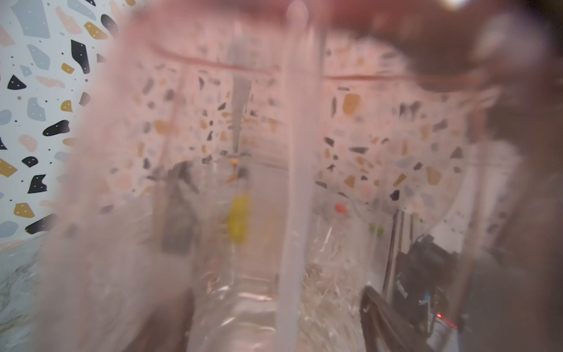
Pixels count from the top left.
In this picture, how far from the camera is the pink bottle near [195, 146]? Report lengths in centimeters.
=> 66.7 centimeters
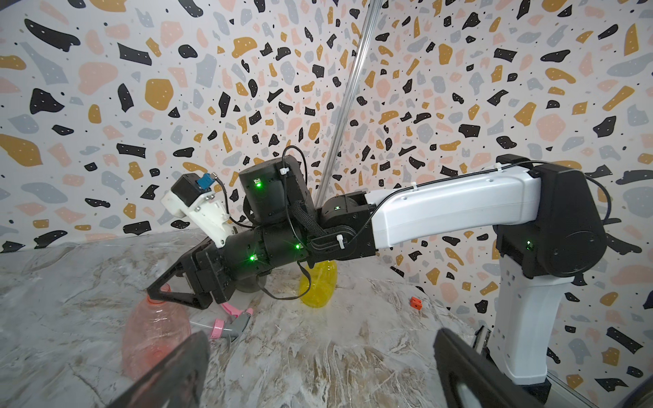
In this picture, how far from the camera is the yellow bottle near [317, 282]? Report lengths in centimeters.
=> 52.7 centimeters
